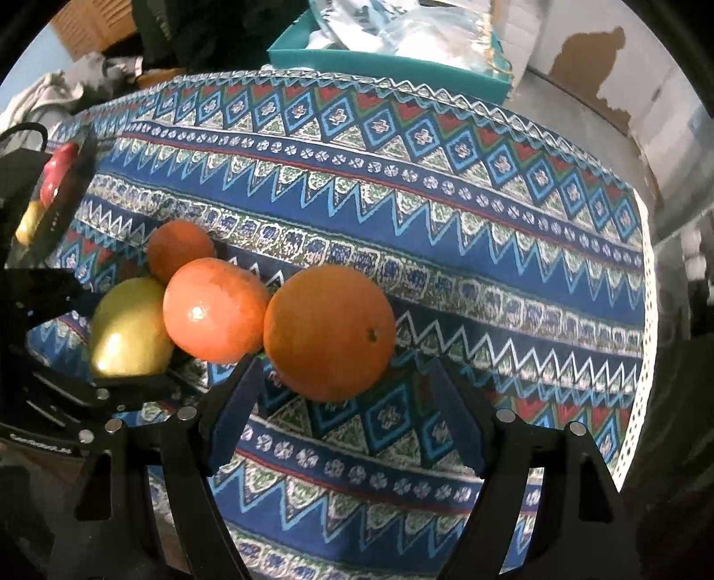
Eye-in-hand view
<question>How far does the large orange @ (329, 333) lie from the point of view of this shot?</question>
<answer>approximately 4.3 inches</answer>
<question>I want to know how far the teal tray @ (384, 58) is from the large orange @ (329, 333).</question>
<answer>approximately 13.9 inches</answer>
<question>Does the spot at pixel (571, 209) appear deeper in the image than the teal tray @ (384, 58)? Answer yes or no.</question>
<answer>no</answer>
